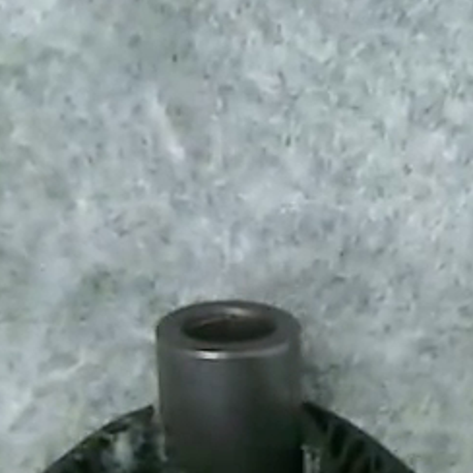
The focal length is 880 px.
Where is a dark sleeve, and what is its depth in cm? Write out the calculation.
Position in the image: (229, 423)
Edges: (165, 451), (302, 446)
Size in pixels = √((302 - 165)² + (451 - 446)²) = 137 px
True size ≈ 1.8 cm
Distance from the camera = focal length · true size / size in pixels = 880 · 1.8 / 137 = 11.6 cm
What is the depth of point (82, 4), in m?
0.118
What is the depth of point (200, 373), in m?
0.106
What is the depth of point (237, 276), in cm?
12.5
